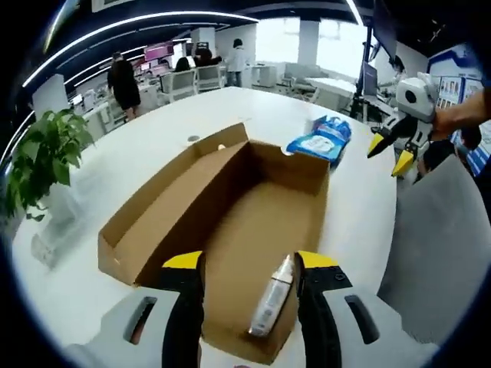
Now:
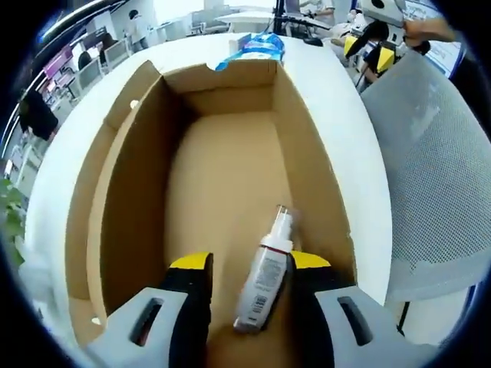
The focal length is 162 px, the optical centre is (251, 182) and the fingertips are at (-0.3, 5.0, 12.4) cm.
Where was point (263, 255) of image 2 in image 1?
[273, 284]
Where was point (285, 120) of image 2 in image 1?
[317, 210]
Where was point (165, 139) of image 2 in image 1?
[233, 185]
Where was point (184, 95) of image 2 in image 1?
[258, 159]
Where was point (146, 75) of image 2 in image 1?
[238, 133]
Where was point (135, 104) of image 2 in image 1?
[221, 148]
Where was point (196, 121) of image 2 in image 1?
[260, 182]
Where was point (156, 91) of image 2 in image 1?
[240, 153]
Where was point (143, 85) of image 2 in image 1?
[233, 139]
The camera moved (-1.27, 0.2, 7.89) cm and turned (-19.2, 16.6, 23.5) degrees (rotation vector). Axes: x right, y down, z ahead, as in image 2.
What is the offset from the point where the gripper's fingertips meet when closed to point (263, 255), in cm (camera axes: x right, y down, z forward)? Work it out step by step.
Same point in image 1: (273, 284)
Lens distortion: too large to triangulate
Estimated depth ~ 12.3 cm
Right of the camera ~ 0.9 cm
Down from the camera ~ 6.0 cm
Offset = (right, down, depth) - fingertips = (0.9, 6.0, 12.3) - (-0.3, 5.0, 12.4) = (1.2, 1.0, -0.1) cm
Between the fingers? yes
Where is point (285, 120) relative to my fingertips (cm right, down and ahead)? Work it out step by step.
Same point in image 1: (317, 210)
Lens distortion: too large to triangulate
Estimated depth ~ 17.3 cm
Right of the camera ~ 3.8 cm
Down from the camera ~ -7.0 cm
Offset = (right, down, depth) - fingertips = (3.8, -7.0, 17.3) - (-0.3, 5.0, 12.4) = (4.1, -12.0, 4.9) cm
Between the fingers? no
